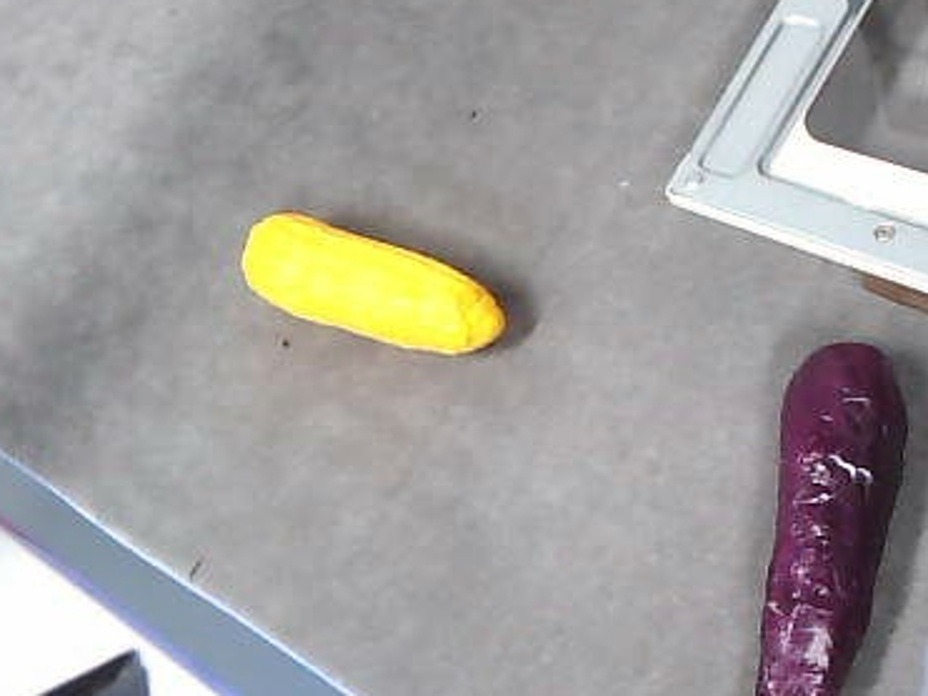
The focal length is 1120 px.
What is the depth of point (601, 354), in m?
0.473
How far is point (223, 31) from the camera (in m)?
0.614
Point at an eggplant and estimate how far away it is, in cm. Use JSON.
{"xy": [841, 446], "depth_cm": 38.2}
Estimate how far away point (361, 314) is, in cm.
48.1
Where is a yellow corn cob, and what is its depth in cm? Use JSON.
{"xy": [328, 276], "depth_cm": 48.4}
